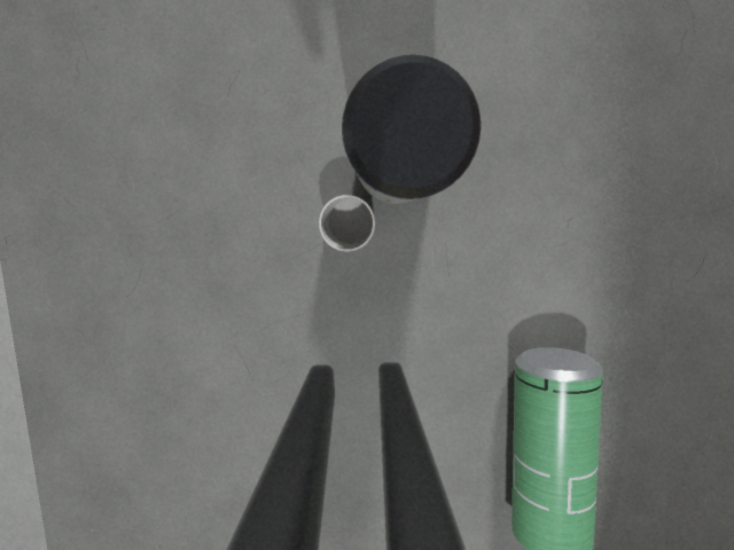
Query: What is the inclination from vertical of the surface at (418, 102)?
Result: 90 degrees.
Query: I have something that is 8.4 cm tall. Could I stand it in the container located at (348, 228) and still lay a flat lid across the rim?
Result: No.
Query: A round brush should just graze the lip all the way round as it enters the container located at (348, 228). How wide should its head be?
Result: 3.2 cm.
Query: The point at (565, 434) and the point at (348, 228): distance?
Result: 19.2 cm.
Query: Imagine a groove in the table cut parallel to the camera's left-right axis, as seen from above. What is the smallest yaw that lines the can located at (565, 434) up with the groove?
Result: 88 degrees.
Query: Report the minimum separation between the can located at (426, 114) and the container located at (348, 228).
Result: 0.6 cm.
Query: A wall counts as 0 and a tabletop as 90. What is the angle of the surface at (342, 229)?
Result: 90 degrees.
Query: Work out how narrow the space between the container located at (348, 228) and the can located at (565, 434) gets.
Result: 12.9 cm.
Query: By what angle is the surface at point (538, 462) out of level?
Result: 43 degrees.
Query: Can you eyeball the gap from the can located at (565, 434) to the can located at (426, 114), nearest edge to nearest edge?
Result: 12.7 cm.
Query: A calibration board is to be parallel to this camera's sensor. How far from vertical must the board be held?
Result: 81 degrees.
